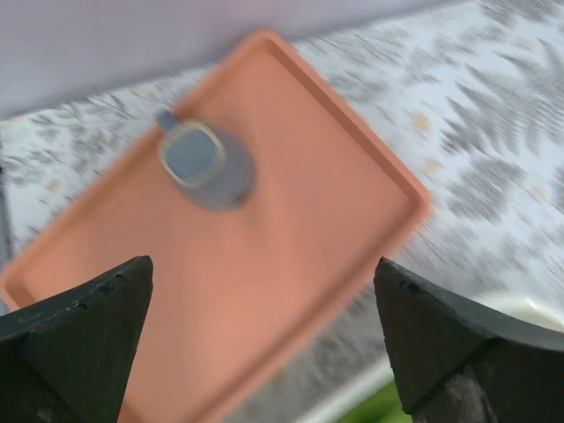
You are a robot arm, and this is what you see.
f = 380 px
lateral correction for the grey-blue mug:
Left
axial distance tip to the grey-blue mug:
11.9 centimetres
